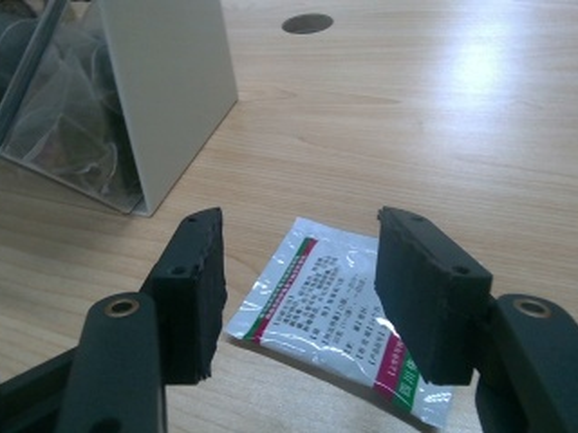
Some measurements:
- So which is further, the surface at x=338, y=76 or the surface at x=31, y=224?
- The surface at x=338, y=76
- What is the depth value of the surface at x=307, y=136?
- 25.3 cm
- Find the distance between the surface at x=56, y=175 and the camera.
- 16.1 cm
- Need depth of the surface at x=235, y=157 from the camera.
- 24.5 cm
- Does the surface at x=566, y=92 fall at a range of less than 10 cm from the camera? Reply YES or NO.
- NO
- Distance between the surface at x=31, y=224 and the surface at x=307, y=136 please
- 17.4 cm
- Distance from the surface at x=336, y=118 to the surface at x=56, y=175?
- 17.3 cm
